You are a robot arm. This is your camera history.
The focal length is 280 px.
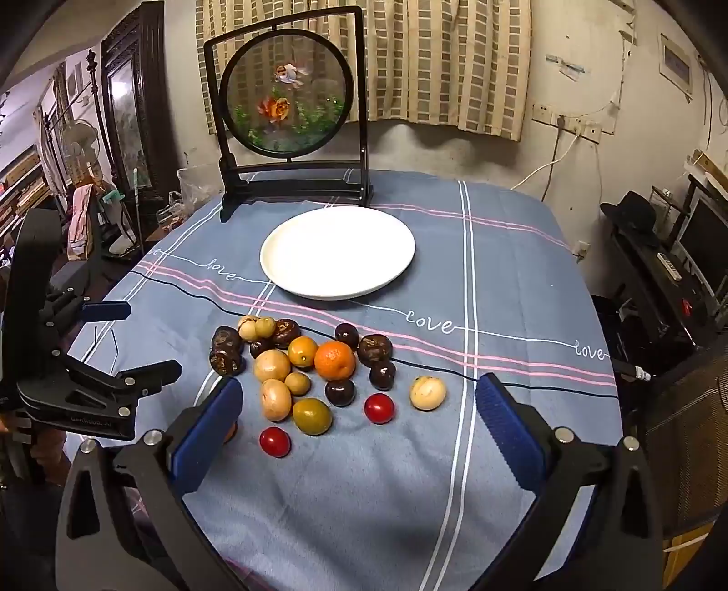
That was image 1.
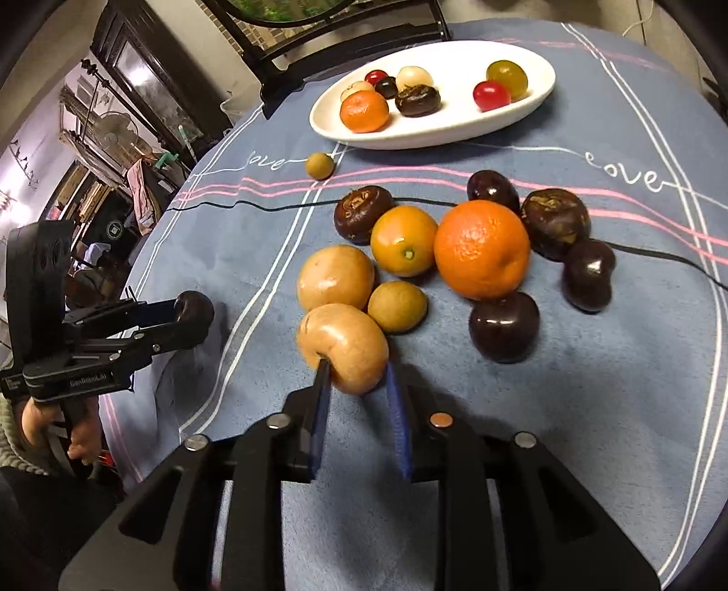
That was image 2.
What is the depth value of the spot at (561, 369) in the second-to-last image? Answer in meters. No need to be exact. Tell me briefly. Close to 0.29 m.
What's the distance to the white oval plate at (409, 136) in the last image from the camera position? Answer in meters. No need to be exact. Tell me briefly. I'd estimate 0.16 m.
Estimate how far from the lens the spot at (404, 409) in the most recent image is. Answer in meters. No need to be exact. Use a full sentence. The spot at (404, 409) in the most recent image sits about 0.08 m away.
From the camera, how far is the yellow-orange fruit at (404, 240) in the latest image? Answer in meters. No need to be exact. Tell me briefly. About 0.13 m from the camera.
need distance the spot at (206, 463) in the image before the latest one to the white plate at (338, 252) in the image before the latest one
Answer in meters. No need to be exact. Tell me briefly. They're about 0.44 m apart.
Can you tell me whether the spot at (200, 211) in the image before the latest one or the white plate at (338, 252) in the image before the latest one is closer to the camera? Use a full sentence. The nearer one is the white plate at (338, 252) in the image before the latest one.
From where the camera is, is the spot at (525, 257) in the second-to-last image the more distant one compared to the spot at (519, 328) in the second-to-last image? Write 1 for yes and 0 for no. 1
